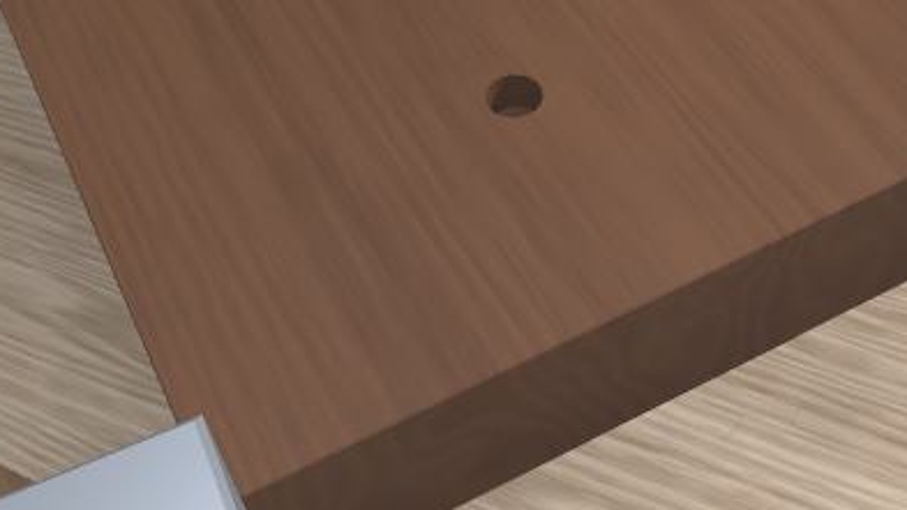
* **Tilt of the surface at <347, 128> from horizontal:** 0 deg
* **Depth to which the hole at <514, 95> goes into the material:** 0.4 in
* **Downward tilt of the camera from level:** 54 deg
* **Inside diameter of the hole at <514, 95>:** 0.5 in
